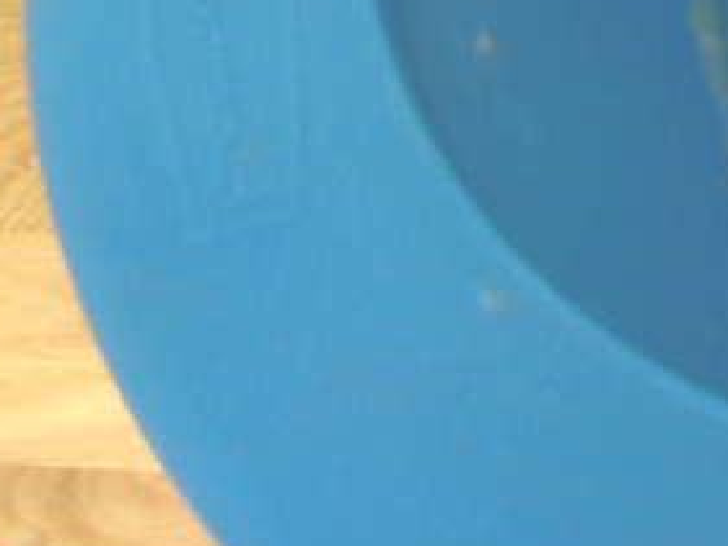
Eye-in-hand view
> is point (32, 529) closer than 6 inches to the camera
no
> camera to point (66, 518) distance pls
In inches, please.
Around 14.0 inches.
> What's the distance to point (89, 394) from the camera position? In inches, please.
14.1 inches from the camera.
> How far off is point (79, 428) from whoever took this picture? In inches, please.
Close to 14.1 inches.
